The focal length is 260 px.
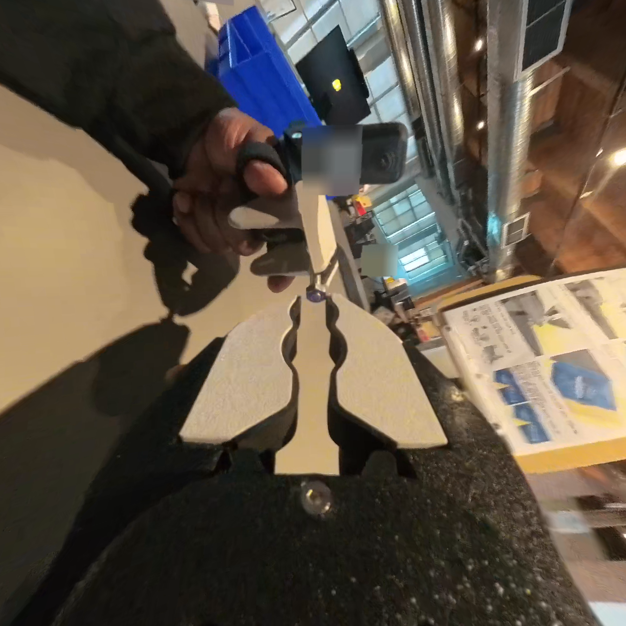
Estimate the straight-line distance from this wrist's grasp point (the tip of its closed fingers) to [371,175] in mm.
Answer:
150

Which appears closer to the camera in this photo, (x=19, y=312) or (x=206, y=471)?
(x=206, y=471)

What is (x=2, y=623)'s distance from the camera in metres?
0.09

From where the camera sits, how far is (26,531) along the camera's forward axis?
97 millimetres

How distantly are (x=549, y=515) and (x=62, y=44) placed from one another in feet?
20.41

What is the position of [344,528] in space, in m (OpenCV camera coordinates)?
(0.005, 0.037, 0.045)

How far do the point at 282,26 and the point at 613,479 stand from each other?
913.7 centimetres

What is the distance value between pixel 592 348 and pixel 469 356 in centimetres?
19.7

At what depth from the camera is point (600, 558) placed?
3812 mm

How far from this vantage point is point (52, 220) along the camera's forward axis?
14.7 cm

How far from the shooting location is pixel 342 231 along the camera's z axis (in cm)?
88.3

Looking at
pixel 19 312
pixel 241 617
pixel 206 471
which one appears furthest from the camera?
pixel 19 312

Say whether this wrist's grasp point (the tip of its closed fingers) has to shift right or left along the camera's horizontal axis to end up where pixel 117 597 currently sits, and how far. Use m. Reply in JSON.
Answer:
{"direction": "left", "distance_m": 0.027}

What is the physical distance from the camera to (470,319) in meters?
0.55

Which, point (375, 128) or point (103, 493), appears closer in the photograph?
point (103, 493)

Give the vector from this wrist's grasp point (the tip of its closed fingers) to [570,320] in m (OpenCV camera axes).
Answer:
(0.486, 0.026, 0.352)

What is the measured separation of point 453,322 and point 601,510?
18.562ft

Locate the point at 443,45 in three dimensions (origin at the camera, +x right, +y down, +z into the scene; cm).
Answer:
(187.9, -384.4, 377.8)

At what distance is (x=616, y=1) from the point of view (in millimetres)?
2061

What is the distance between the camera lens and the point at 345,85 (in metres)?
4.84

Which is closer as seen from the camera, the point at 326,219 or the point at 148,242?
the point at 326,219

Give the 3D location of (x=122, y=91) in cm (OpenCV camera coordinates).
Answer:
(-12.2, -14.2, 16.8)

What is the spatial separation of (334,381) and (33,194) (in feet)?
0.63

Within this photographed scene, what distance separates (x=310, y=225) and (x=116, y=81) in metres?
0.16

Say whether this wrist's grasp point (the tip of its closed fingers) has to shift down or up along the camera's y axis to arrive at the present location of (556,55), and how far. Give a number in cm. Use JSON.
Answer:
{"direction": "up", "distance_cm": 226.7}

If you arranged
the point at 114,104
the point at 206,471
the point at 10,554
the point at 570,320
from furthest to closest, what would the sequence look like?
the point at 570,320, the point at 114,104, the point at 10,554, the point at 206,471

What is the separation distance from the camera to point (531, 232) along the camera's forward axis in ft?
13.96
